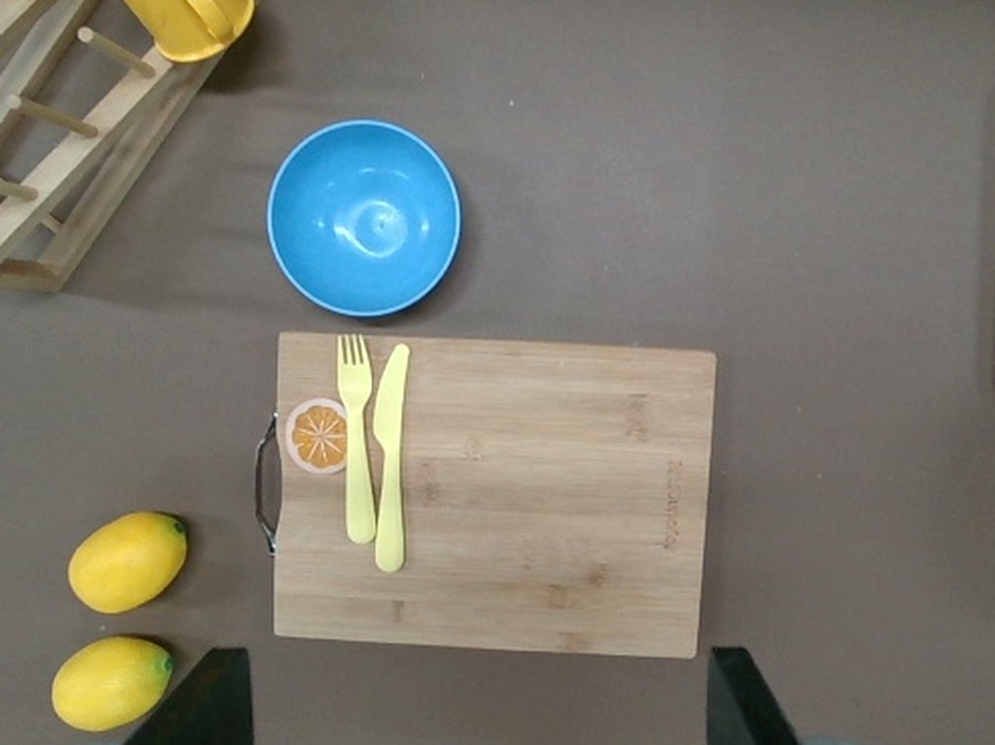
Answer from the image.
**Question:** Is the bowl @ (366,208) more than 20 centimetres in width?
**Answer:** nope

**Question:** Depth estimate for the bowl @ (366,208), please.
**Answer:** 56.7 centimetres

